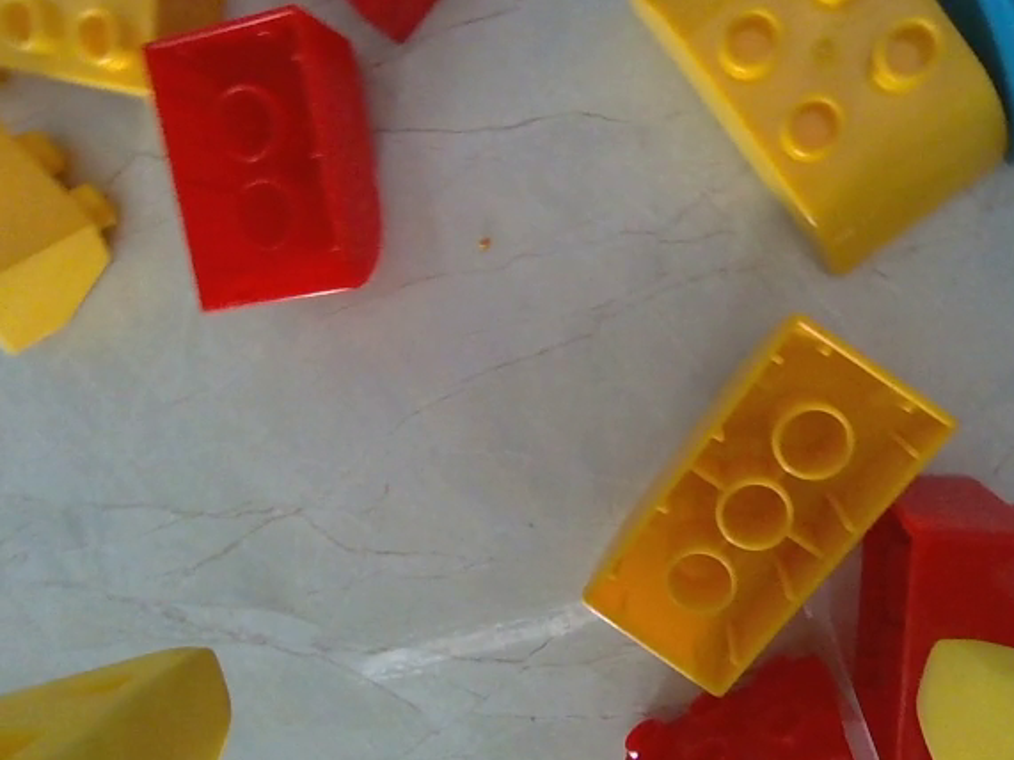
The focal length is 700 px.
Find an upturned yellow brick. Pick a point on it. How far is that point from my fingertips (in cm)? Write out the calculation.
Where the fingertips would meet: at (571, 681), depth: about 9.3 cm
Upturned yellow brick: at (764, 505), depth: about 12.3 cm
Forward = object depth - fingertip depth = 12.3 - 9.3 = 3.0 cm
Right of the fingertips: about 3.5 cm
Down from the fingertips: about -2.0 cm
Straight-line distance = sqrt(forward^2 + right^2 + down^2) = sqrt(3.0^2 + 3.5^2 + (-2.0)^2) = 5.0 cm
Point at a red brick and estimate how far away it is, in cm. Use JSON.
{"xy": [269, 157], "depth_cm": 12.4}
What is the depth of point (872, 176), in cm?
10.9
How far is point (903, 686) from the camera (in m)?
0.112
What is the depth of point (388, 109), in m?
0.139
